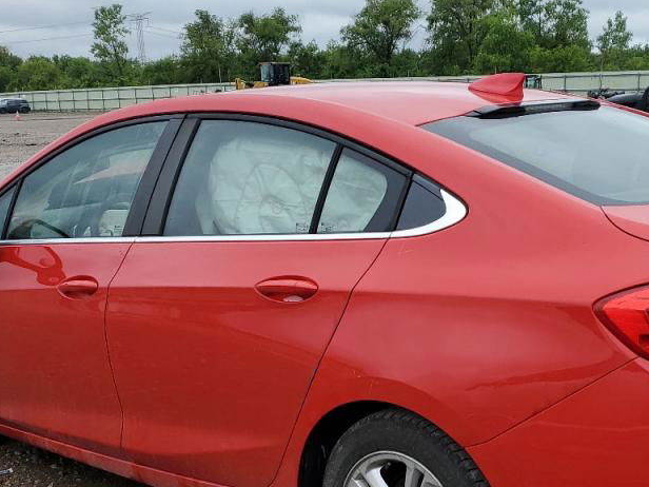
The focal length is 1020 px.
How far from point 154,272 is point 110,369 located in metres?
0.44

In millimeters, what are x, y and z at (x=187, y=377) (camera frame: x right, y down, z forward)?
(-444, 439, 3363)

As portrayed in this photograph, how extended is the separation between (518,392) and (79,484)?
8.42ft

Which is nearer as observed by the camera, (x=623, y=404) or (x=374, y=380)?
(x=623, y=404)

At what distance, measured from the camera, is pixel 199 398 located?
3.34 metres

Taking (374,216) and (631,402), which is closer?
(631,402)

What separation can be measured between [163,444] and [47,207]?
3.96 ft

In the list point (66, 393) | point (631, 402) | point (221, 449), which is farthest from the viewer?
point (66, 393)

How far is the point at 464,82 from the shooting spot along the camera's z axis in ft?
13.1

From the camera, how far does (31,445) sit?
4.75 meters

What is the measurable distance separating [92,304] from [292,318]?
990 millimetres

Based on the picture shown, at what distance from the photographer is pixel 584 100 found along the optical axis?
146 inches

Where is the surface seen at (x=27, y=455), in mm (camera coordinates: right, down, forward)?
(-1343, 971, 4760)

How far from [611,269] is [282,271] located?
1.05 meters

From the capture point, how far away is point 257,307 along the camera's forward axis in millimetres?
3103

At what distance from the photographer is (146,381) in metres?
3.52

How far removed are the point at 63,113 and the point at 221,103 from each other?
2799 inches

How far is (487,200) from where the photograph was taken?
271 centimetres

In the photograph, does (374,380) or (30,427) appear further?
(30,427)

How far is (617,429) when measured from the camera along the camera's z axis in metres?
2.31

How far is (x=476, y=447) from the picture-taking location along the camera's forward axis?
8.34 feet

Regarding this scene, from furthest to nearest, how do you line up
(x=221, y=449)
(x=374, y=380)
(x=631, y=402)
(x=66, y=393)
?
(x=66, y=393)
(x=221, y=449)
(x=374, y=380)
(x=631, y=402)

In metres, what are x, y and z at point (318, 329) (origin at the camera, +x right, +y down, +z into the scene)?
(-0.02, 0.25, 2.93)
